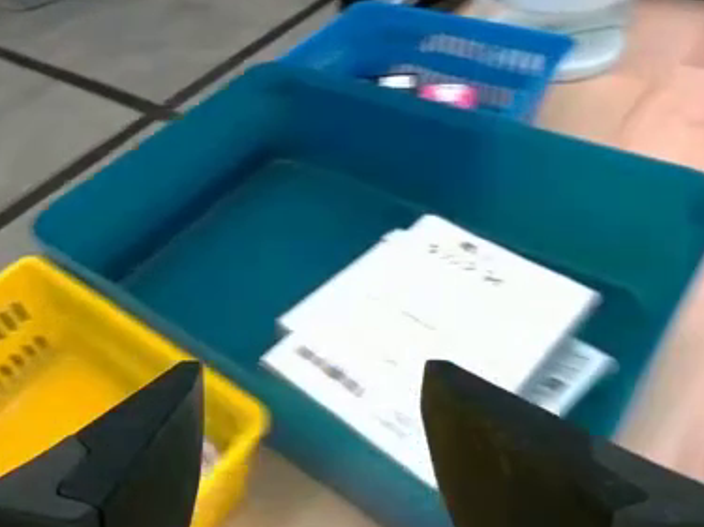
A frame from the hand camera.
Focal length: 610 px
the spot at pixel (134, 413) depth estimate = 8 cm
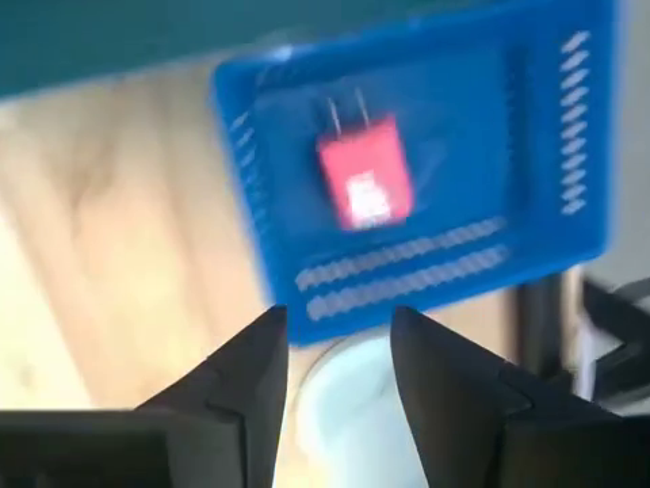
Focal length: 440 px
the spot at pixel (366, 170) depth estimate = 18 cm
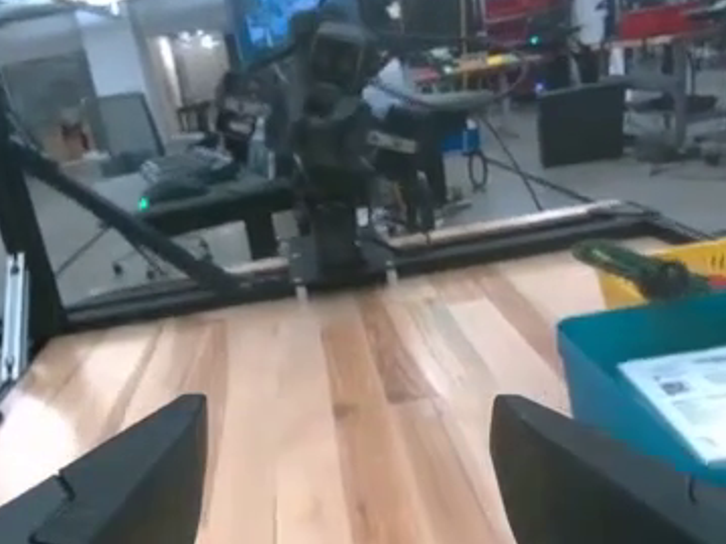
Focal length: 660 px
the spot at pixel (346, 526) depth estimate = 38 cm
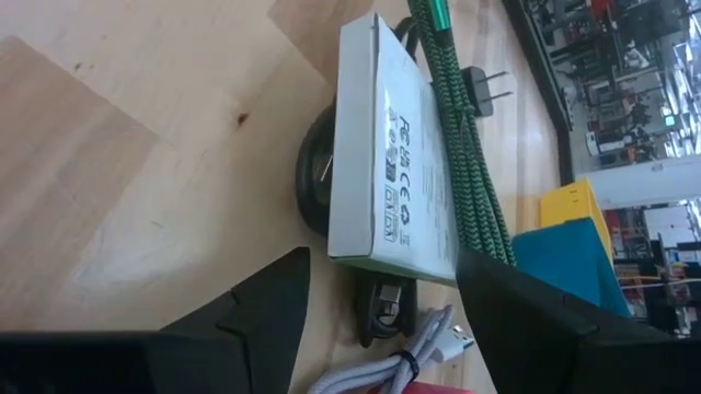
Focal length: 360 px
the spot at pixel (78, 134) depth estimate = 9 cm
